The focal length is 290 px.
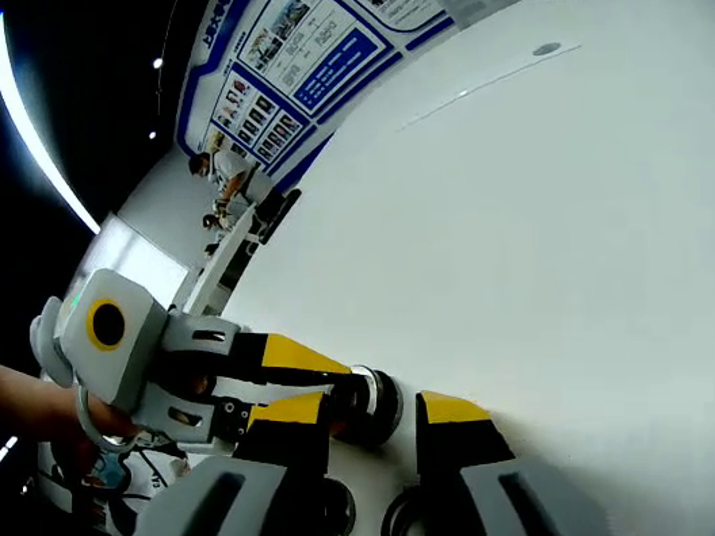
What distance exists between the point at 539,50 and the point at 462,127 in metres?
0.17

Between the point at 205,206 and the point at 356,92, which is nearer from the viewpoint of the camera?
the point at 356,92

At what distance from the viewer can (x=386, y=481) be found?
0.11m

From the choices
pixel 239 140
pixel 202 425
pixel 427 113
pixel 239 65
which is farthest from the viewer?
pixel 239 140

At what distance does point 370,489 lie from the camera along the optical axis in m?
0.11

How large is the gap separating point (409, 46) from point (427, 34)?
178 mm

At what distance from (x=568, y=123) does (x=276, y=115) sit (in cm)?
315.9

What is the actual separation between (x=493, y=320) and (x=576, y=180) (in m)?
0.09

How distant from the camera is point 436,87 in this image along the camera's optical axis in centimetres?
39.8

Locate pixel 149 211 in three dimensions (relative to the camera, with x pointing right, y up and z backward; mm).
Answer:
(-3316, 855, -3611)

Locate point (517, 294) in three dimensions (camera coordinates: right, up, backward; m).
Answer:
(0.074, -0.013, -0.117)

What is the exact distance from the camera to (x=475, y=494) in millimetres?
46

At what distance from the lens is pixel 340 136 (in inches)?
29.86

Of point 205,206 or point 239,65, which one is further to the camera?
point 205,206

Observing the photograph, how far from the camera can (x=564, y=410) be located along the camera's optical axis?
2.87 inches

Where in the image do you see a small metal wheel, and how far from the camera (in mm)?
(370, 405), 122 mm

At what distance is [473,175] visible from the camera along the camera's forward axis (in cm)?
19.3

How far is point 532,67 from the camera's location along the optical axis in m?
0.21
